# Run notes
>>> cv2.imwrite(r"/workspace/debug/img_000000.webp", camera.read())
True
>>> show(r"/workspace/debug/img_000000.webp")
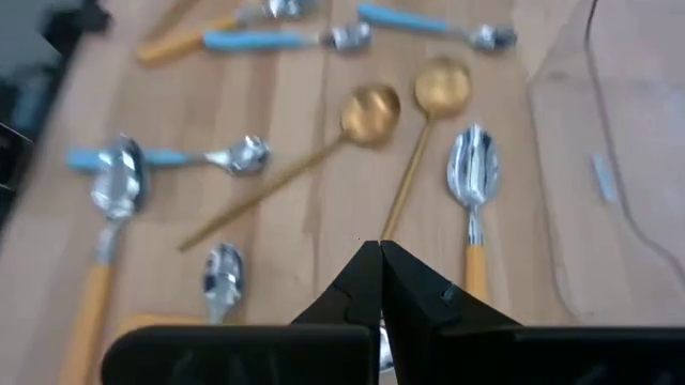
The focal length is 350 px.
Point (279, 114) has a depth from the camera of 29.7 cm.
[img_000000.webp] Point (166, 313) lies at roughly 23.6 cm from the camera.
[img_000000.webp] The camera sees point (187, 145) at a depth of 28.4 cm.
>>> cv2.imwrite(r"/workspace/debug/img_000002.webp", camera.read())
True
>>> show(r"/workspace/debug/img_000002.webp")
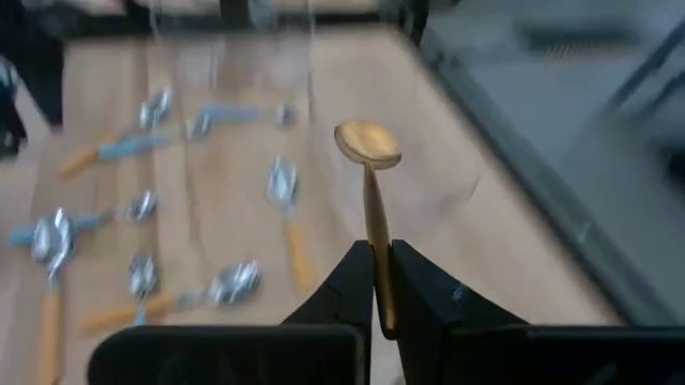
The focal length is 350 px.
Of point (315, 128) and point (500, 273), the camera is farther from point (315, 128).
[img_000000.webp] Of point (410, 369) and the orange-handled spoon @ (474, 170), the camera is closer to point (410, 369).
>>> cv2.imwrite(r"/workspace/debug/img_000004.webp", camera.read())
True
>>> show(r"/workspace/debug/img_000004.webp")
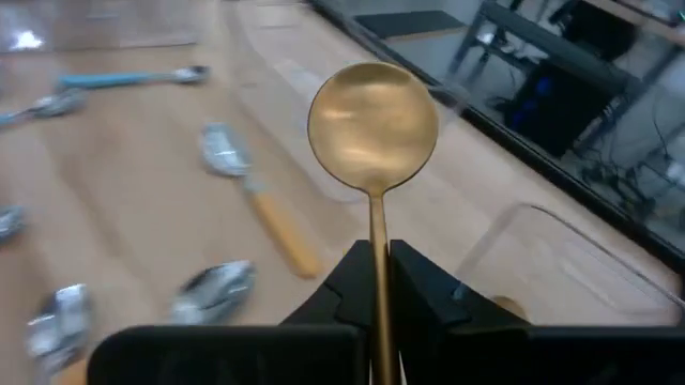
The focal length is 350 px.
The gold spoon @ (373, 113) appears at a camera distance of 12.9 cm.
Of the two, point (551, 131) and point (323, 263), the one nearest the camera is point (323, 263).
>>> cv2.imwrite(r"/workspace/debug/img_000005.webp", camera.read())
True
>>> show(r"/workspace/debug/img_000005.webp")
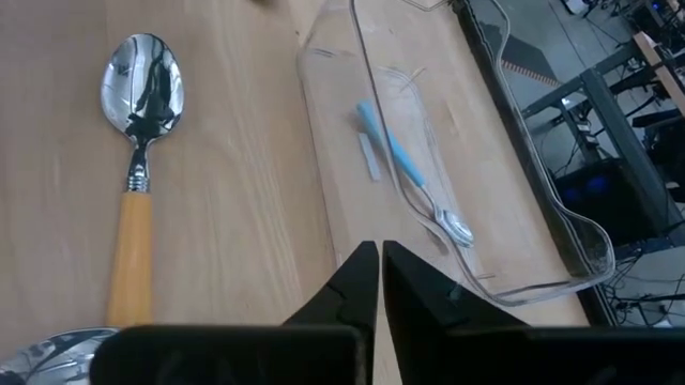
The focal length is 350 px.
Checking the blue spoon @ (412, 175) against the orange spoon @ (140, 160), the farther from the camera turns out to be the blue spoon.
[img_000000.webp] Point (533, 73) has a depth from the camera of 32.0 cm.
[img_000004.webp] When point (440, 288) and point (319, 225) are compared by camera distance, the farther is point (319, 225).
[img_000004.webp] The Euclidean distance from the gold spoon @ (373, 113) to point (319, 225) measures 22.0 cm.
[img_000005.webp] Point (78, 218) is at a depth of 16.7 cm.
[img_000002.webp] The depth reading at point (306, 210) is 48.6 cm.
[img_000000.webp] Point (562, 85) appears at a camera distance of 31.6 cm.
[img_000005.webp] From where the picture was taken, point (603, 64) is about 222.7 cm away.
